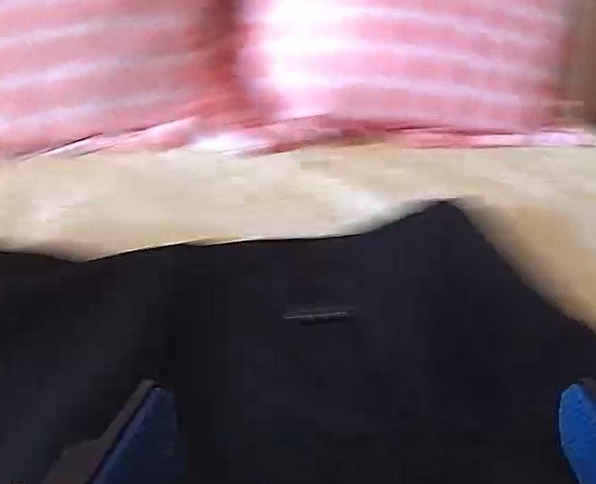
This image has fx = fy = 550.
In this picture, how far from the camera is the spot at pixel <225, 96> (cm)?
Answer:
50.8 centimetres
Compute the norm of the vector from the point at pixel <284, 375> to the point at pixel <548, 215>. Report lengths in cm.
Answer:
31.0 centimetres
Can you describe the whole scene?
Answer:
Black fabric fills most of the lower part of the view, with a small thin greyish mark near its middle, and it lies on a light tan surface. Behind it are pink and white striped shapes that look like cushions or pillows, blurred as if the camera were moving. Blue tips of a gripper show at the bottom left and bottom right.
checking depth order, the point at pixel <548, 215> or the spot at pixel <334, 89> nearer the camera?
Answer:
the point at pixel <548, 215>
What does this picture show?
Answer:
A black piece of cloth, possibly a garment, lies on a pale tan surface in front of pink and white striped fabric that looks like cushions, with blue gripper tips at the lower edges.
